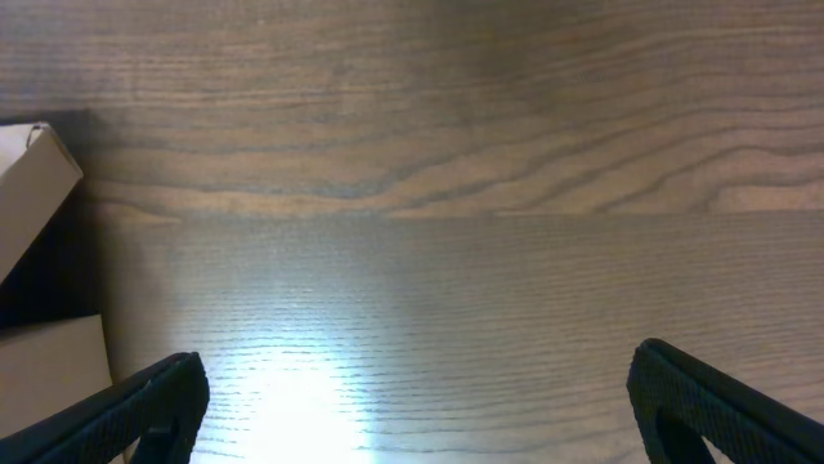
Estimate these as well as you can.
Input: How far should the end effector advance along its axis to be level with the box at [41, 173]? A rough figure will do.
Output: 16 centimetres
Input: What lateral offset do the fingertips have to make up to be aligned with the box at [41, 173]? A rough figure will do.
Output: 22 centimetres left
